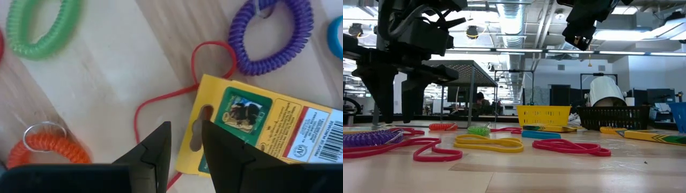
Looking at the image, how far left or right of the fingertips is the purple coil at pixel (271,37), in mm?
58 mm to the right
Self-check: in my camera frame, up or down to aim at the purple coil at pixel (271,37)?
up
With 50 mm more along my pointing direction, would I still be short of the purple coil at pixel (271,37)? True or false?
false
